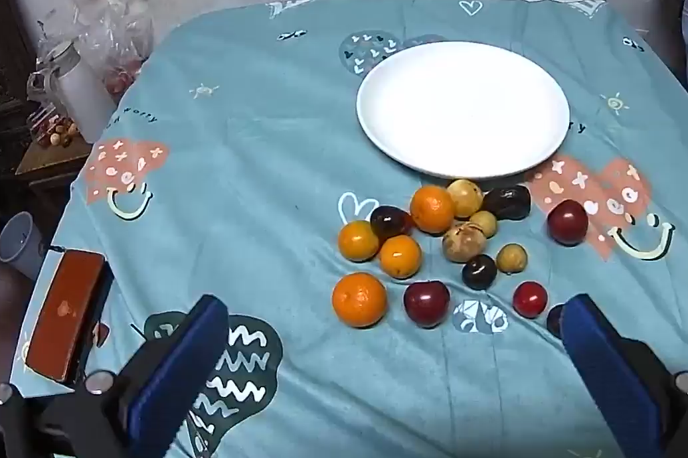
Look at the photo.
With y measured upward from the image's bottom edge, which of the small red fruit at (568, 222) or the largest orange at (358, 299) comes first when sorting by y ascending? The largest orange
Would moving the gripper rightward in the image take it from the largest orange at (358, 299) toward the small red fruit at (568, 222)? Yes
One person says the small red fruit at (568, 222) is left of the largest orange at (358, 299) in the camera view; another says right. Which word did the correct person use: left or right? Right
